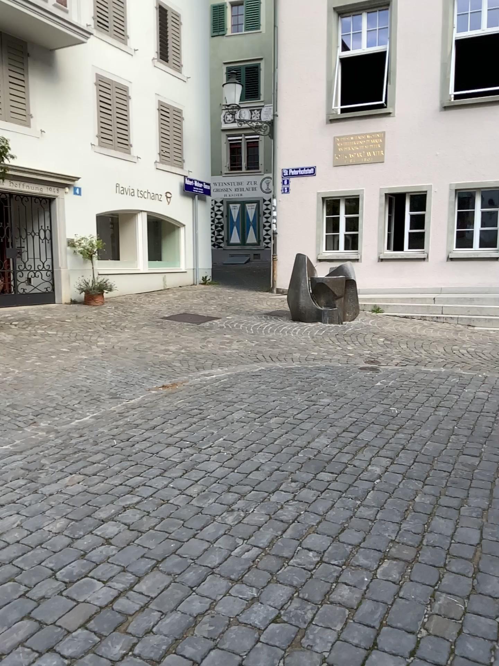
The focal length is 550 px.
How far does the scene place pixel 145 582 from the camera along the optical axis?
7.59ft

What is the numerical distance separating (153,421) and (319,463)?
1510 millimetres

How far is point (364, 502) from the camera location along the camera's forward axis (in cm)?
305

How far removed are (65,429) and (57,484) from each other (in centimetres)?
103

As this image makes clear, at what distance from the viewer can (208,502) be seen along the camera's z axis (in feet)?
10.0

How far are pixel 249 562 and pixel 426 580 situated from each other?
2.50 ft

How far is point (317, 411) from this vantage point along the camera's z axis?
4.76 metres

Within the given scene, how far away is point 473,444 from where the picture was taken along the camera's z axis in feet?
12.9

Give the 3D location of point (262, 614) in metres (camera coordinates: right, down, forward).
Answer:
(0.05, 1.09, 2.12)

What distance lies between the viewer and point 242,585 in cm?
230

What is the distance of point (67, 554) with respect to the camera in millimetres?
2541

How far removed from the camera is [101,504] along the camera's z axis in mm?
3029

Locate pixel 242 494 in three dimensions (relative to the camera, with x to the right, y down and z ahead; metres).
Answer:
(-0.05, 0.93, 3.15)

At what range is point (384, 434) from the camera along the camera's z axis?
4.17 metres

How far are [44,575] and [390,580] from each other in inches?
58.4

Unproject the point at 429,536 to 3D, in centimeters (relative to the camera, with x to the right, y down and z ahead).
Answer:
(87, 100, 270)
